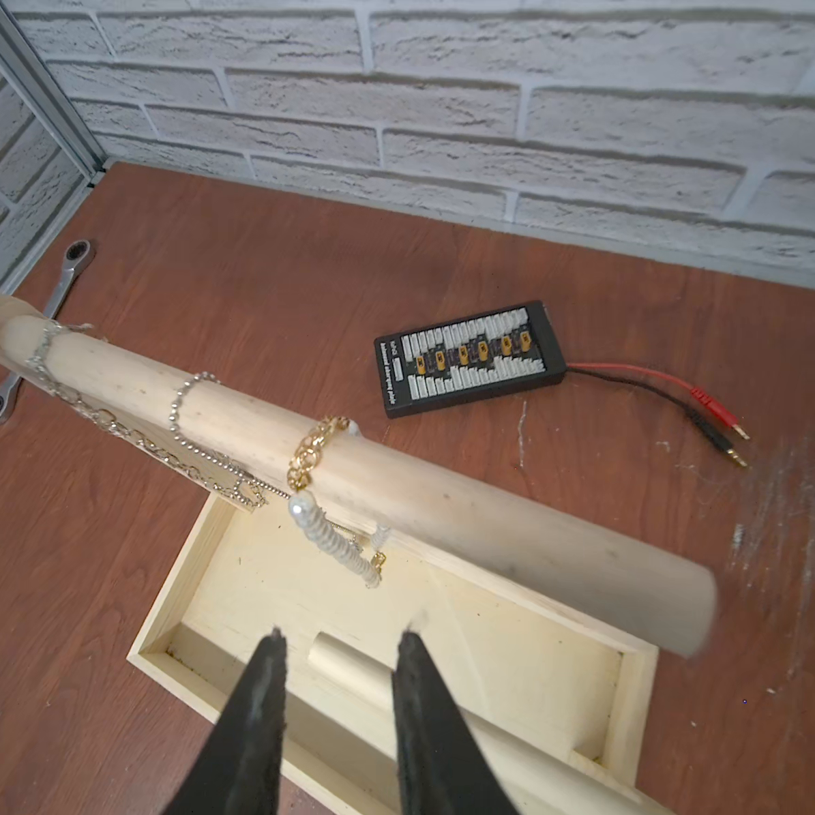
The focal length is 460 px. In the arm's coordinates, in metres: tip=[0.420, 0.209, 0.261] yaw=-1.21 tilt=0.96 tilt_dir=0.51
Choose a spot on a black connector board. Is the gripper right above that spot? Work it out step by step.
Black connector board: pixel (481, 356)
Where the gripper would land: (417, 660)
Error right in the picture ≈ 0.066 m
Error up in the picture ≈ 0.204 m
Picture right, in the arm's axes = (cos(yaw), sin(yaw)) = (cos(-1.21), sin(-1.21)) = (0.353, -0.936)
Picture up, in the arm's axes = (-sin(yaw), cos(yaw)) = (0.936, 0.353)
Move = error right * picture right + error up * picture up = 0.066 * (0.353, -0.936) + 0.204 * (0.936, 0.353) = (0.214, 0.010) m
Goal = tip + move = (0.420, 0.209) + (0.214, 0.010) = (0.634, 0.219) m
Distance to move = sqrt(0.214^2 + 0.010^2) = 0.214 m
Lined up (within 0.02 m)? 0.214 >= 0.02, so no
